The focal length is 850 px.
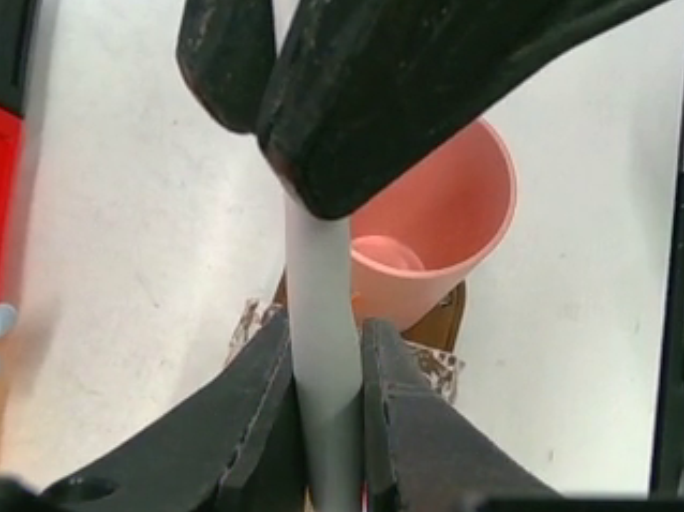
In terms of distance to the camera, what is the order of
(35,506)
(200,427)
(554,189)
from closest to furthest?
(35,506), (200,427), (554,189)

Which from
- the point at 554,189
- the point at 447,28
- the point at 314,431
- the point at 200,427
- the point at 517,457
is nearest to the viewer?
the point at 447,28

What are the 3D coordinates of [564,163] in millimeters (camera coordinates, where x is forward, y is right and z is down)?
(536, 143, -59)

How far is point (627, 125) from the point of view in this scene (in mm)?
550

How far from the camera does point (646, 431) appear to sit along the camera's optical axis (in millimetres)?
473

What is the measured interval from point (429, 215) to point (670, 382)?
18.2 centimetres

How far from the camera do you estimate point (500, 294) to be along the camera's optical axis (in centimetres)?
49.7

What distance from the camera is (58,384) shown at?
17.99 inches

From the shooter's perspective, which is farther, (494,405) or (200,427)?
(494,405)

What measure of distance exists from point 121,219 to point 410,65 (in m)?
0.449

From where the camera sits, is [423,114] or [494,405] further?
[494,405]

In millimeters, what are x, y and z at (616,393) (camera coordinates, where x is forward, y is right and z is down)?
(481, 158, 79)

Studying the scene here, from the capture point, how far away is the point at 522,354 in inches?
19.08

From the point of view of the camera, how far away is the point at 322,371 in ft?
0.358

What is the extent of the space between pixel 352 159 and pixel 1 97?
1.471ft

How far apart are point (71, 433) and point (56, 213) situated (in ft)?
0.425

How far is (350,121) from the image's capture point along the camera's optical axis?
2.70 inches

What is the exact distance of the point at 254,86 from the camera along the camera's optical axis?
78 millimetres

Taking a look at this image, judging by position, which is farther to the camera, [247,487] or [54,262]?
[54,262]

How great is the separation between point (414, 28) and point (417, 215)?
0.378 meters

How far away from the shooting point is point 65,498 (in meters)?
0.072

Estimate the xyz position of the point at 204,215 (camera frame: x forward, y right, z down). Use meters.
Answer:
(0.501, -0.081, -0.024)

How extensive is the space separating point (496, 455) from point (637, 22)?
0.566m
